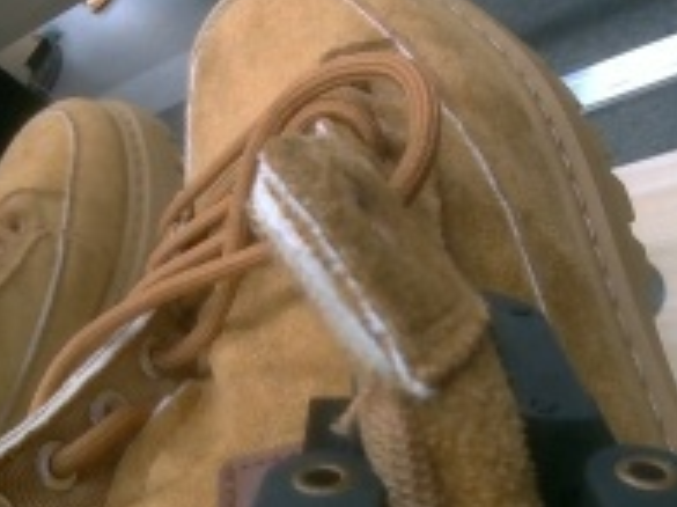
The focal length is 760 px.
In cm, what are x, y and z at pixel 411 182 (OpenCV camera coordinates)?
(1.3, -1.2, 13.3)

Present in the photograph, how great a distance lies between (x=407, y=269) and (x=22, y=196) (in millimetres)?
260

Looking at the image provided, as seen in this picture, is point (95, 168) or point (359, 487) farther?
point (95, 168)

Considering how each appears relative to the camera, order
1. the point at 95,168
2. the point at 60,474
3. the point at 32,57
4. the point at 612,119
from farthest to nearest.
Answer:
the point at 32,57, the point at 612,119, the point at 95,168, the point at 60,474

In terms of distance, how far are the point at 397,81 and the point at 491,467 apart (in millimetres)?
106

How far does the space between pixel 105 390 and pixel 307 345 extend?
0.05 metres

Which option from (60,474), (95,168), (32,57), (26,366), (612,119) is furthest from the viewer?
(32,57)

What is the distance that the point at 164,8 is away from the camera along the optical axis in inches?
80.27

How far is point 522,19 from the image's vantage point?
1.38 meters

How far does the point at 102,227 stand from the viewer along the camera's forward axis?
321 mm

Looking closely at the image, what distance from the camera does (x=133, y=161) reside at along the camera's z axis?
0.35 meters

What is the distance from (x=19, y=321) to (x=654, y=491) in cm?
25.5

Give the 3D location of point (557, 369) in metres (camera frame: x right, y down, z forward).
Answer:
(0.026, 0.014, 0.089)

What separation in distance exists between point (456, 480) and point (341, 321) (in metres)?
0.02

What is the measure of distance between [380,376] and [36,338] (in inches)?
9.15

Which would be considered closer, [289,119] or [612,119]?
[289,119]

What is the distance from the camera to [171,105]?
73.13 inches

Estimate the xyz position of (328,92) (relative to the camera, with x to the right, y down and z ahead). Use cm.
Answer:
(-0.2, -3.6, 17.1)

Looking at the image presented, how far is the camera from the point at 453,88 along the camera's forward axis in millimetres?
163

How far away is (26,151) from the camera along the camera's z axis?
340mm

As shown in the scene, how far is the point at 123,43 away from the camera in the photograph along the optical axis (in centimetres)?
205.0

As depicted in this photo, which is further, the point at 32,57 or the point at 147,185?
the point at 32,57

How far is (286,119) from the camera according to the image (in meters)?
0.17
